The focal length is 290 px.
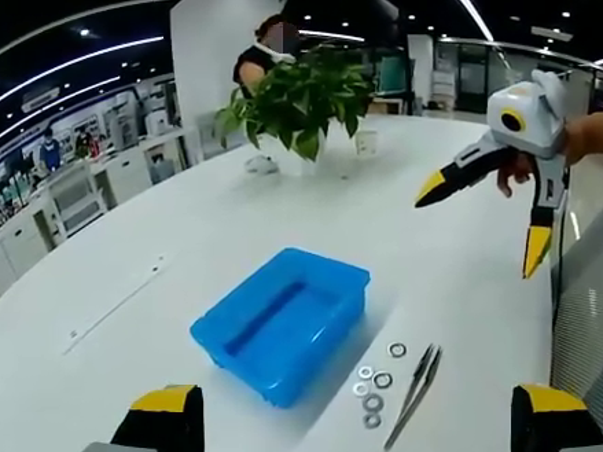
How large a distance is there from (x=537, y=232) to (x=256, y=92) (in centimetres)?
65.4

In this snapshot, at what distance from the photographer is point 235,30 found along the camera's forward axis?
282.5 centimetres

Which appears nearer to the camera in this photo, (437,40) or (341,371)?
(341,371)

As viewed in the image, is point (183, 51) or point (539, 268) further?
point (183, 51)

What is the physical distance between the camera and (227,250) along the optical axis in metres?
0.495

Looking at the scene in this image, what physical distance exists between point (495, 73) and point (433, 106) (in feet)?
5.087

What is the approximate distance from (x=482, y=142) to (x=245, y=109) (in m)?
0.547

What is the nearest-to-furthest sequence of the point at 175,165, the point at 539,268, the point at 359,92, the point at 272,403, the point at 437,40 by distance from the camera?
the point at 272,403 < the point at 539,268 < the point at 359,92 < the point at 175,165 < the point at 437,40

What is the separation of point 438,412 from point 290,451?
5.25 inches

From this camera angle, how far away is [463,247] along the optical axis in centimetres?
39.5

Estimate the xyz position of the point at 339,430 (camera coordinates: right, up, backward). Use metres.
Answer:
(0.025, -0.171, -0.199)

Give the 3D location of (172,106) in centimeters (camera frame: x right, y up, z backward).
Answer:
(-196.3, 177.6, -375.4)

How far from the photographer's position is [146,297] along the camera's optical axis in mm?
411

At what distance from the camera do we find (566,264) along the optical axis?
285 mm

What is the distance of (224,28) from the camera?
2803 mm

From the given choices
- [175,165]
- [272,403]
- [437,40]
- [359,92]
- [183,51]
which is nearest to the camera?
[272,403]

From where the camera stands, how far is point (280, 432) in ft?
0.677

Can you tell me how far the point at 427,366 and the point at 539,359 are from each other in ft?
0.415

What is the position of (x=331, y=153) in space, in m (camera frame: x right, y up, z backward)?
(0.095, 0.244, -0.949)

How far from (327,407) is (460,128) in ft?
4.785

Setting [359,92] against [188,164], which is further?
[188,164]

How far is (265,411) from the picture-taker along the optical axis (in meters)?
0.227

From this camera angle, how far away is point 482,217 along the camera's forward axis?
46.5 cm
